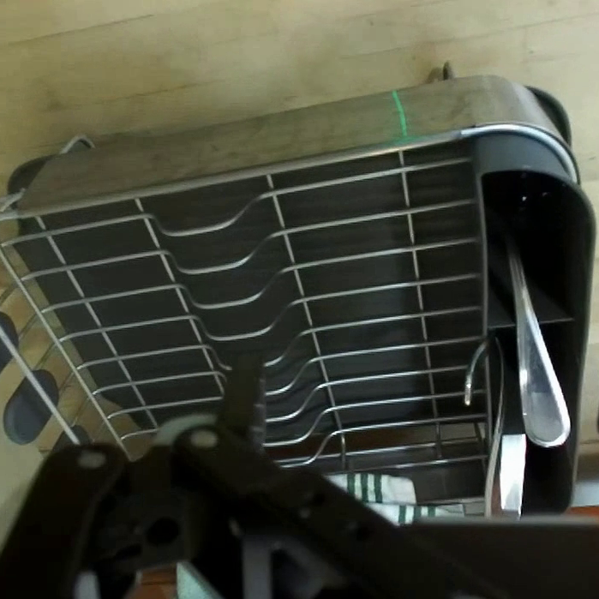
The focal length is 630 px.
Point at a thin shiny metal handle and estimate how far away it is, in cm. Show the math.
Pixel: (545, 414)
Edges: (510, 239), (551, 446)
Span in the image = √((551 − 510)² + (446 − 239)²) = 211 px
Actual span ≈ 11.7 cm
Depth = focal length × actual span / span in the image = 630 × 11.7 / 211 = 34.9 cm
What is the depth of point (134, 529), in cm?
11.1
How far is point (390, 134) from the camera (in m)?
0.318
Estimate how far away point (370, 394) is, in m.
0.540
